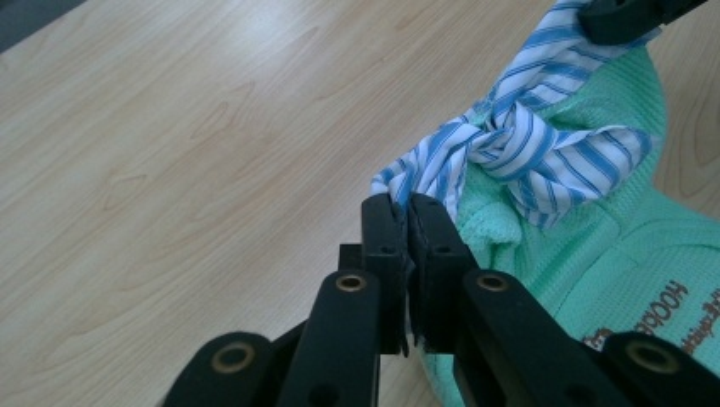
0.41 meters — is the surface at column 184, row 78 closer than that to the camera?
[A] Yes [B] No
[A]
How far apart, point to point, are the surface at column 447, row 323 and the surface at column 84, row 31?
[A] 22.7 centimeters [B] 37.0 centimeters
[B]
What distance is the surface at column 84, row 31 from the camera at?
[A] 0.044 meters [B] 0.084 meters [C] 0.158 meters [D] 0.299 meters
[D]
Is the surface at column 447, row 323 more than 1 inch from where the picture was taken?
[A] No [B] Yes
[B]
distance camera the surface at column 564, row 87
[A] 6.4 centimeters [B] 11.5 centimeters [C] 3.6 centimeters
[B]
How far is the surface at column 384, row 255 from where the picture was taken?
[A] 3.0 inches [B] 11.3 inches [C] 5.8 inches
[A]
